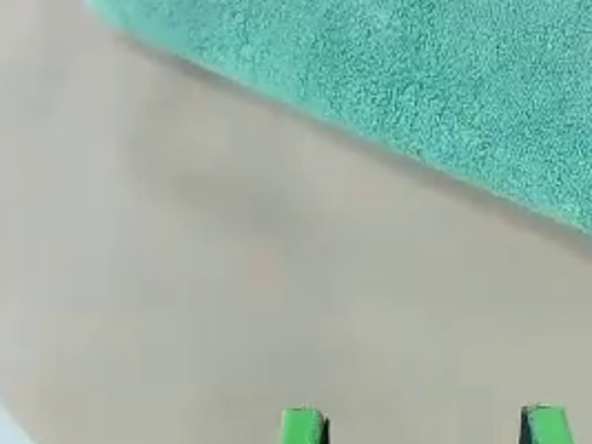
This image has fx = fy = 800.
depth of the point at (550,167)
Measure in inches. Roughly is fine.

Somewhere near 11 inches.

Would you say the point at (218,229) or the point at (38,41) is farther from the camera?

The point at (38,41) is the farther one.

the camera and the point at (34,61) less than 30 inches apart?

yes

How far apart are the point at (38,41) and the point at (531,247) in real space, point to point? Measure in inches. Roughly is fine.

Around 15 inches, point to point.

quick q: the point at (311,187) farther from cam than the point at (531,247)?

yes

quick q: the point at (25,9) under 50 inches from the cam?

yes

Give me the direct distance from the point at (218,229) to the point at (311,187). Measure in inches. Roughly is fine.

That's roughly 3 inches.

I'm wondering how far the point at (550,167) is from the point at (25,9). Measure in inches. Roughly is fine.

It comes to 16 inches.

